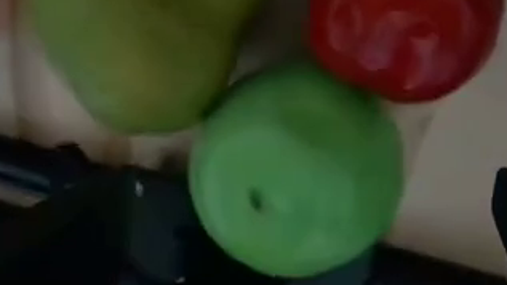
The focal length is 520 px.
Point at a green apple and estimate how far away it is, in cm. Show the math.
Location: (298, 149)
Opposite edges: (205, 125), (388, 223)
Apparent span = √((388 − 205)² + (223 − 125)²) = 208 px
True span ≈ 7.2 cm
Distance from the camera = focal length × true span ÷ apparent span = 520 × 7.2 ÷ 208 = 18.0 cm
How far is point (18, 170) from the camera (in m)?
0.274
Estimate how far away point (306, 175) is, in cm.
16.6
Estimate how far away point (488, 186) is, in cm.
23.0
